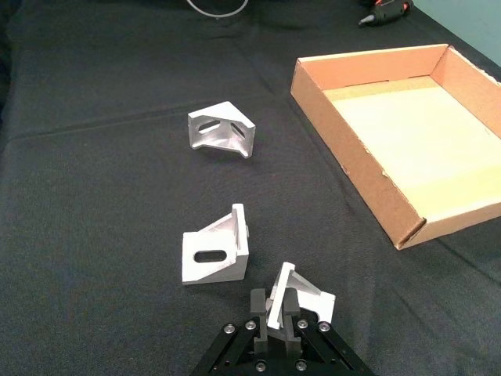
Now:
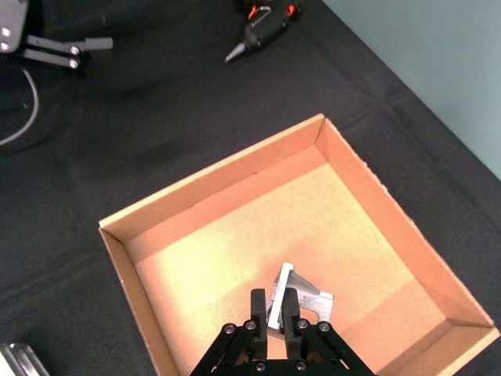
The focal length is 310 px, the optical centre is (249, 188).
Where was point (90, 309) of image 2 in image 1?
[273, 123]
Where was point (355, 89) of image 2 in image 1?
hidden
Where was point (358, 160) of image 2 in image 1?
[476, 69]
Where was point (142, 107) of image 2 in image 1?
[300, 35]
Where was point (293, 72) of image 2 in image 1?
[407, 40]
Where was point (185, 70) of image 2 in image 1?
[329, 25]
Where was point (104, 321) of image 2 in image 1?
[284, 131]
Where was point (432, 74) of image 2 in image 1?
out of view
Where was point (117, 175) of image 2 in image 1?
[286, 63]
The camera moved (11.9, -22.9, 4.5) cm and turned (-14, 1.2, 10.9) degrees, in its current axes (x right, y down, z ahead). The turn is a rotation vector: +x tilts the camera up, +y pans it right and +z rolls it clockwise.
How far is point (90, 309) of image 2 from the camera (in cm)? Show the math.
Match in image 1: (273, 123)
Lens distortion: small
With the camera's turn undone = (273, 123) rotated by (14, -1.2, -10.9) degrees = (247, 35)
Shift in y = 35 - 309 = -274 px
Pixels from centre = 35 - 188 = -153 px
Depth = (focal length × move down - pixels from centre × move ahead) / shift = (310 × (-22.9) - (-153) × 4.5) / (-274) = (-7099 - (-688.5)) / (-274) = -6410.5 / (-274) = 23.4 cm
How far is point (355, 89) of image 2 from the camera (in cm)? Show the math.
Match in image 1: hidden, so can't triangulate
Depth by eye ≈ 32.6 cm
